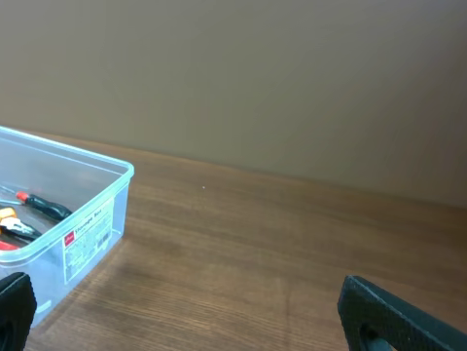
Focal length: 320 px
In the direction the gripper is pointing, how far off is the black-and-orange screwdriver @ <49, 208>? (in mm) around 282 mm
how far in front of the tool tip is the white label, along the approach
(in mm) around 182 mm
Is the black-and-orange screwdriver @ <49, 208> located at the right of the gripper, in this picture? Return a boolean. false
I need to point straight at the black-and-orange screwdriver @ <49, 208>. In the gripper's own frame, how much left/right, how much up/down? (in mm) 183 mm to the left, 139 mm down
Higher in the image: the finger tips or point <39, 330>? the finger tips
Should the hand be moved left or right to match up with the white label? left
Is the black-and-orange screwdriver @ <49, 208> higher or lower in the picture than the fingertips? higher
